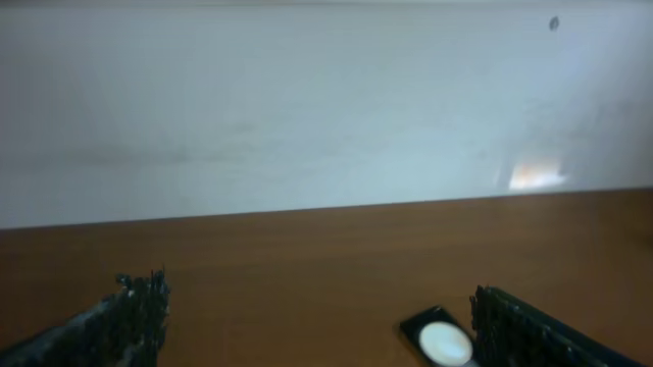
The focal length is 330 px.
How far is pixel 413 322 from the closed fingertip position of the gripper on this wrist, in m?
0.360

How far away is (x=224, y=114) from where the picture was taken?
559 mm

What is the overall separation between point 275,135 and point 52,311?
1.324 ft

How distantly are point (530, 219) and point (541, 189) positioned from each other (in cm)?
12.9

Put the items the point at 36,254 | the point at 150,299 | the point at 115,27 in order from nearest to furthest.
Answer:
the point at 150,299
the point at 115,27
the point at 36,254

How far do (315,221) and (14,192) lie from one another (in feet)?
1.746

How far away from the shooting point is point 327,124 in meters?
0.585

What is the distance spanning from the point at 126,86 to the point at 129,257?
0.274m

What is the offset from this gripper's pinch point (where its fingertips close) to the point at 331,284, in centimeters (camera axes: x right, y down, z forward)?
(0.6, 11.0, 37.8)

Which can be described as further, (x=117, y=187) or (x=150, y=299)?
(x=117, y=187)

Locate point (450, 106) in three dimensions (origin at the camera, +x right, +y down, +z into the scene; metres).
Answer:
(0.222, -0.140, 0.596)

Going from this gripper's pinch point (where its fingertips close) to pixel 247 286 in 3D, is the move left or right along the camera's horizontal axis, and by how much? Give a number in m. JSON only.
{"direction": "left", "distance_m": 0.113}

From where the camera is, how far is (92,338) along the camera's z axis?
0.066 meters

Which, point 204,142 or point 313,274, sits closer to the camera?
point 313,274

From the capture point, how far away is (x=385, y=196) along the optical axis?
0.665m

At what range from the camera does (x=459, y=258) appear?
0.520 metres

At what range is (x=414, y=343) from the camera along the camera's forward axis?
15.14 inches

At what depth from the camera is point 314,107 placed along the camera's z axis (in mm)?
570

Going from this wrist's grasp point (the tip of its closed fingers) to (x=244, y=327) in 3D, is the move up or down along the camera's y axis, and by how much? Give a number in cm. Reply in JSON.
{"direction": "down", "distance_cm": 14.5}

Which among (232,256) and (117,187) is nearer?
(232,256)

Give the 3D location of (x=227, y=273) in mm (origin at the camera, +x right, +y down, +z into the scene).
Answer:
(-151, 135, 497)

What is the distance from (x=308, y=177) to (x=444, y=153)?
264mm

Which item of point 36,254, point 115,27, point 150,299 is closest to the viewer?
point 150,299

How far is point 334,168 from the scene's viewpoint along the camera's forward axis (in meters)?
0.624

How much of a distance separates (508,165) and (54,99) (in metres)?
0.816

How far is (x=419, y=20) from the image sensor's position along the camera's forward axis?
527mm

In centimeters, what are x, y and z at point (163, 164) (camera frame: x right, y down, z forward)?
(-29.0, -3.5, 58.5)
